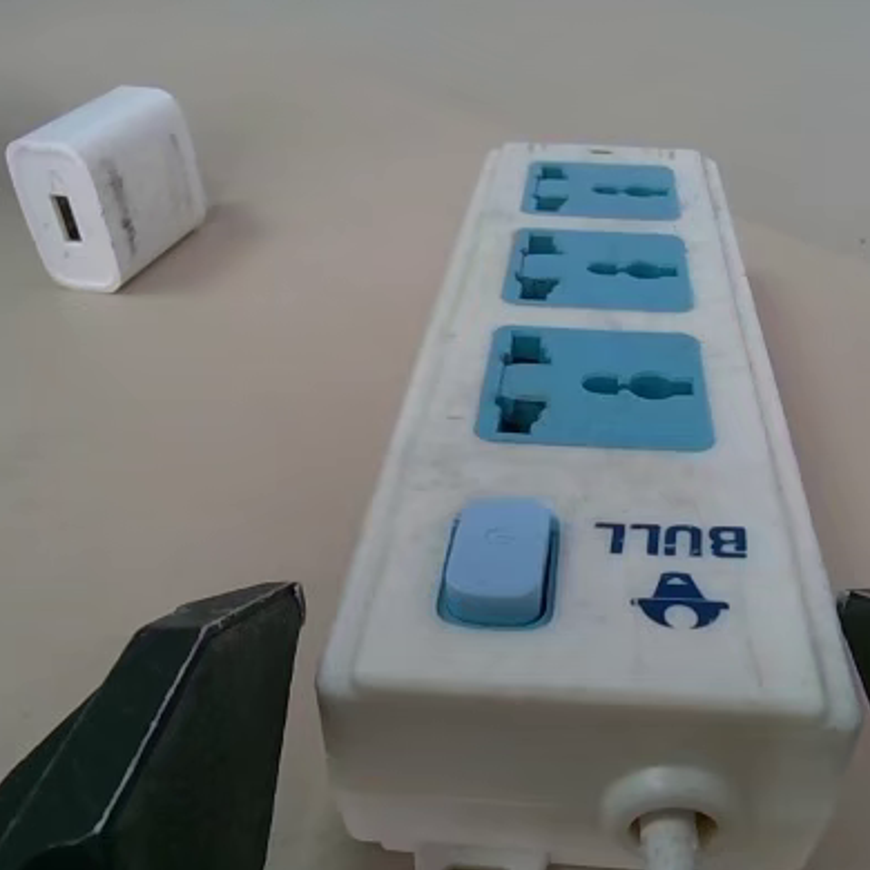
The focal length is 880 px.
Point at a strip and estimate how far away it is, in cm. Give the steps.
Location: (596, 503)
Edge pixels: (378, 486), (842, 637)
Span in the image = √((842 - 378)² + (637 - 486)²) = 488 px
Real span ≈ 5.6 cm
Depth = focal length · real span / span in the image = 880 · 5.6 / 488 = 10.1 cm
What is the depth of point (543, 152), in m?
0.198
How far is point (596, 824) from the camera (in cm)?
10.2
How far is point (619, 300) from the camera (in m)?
0.147
